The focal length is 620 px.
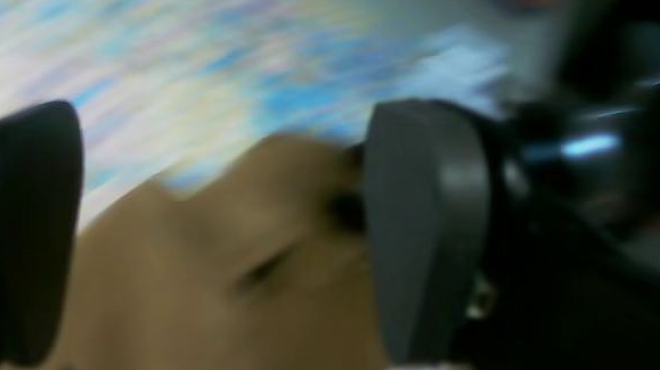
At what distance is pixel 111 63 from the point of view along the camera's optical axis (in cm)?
39.8

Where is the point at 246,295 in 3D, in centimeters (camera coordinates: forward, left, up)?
(34.6, 4.8, -6.2)

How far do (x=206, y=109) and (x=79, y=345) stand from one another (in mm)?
186

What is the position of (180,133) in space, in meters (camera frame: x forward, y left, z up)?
(0.394, 0.098, 0.033)

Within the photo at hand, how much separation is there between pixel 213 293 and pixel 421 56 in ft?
1.062

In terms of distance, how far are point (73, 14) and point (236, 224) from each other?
190 mm

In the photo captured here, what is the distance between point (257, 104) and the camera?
0.441m

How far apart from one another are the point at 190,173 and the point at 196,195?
0.75 inches

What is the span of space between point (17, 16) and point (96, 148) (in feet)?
0.367

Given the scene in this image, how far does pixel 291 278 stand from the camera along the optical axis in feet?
1.201

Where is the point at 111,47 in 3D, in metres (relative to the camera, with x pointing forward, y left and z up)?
(0.406, 0.150, 0.094)

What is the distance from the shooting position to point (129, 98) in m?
0.390

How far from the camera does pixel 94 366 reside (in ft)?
0.939

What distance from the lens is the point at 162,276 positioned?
12.79 inches

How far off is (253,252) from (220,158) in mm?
73

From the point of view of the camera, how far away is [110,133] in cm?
36.6

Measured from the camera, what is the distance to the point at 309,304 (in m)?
0.366

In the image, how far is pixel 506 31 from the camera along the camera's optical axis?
2.195ft
